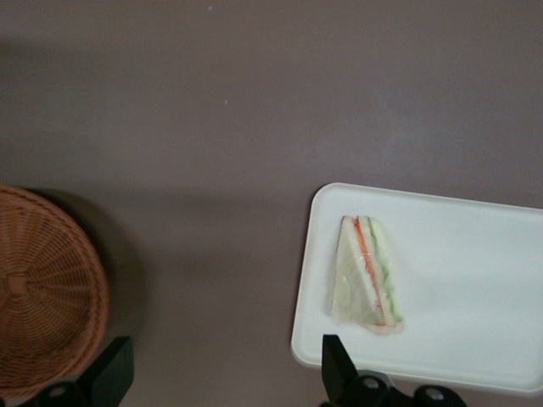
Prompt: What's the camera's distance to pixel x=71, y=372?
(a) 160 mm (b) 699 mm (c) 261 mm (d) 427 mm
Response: (d)

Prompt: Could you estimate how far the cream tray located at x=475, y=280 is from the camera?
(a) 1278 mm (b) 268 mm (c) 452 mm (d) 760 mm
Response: (c)

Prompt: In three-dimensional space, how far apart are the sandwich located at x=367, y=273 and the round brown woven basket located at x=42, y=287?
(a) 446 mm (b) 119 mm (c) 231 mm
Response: (a)

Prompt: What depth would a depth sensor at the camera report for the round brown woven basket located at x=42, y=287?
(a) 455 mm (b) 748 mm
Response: (a)

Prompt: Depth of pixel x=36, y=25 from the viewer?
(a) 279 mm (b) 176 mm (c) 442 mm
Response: (c)

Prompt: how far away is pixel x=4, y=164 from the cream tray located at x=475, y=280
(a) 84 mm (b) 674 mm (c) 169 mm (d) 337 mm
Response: (b)

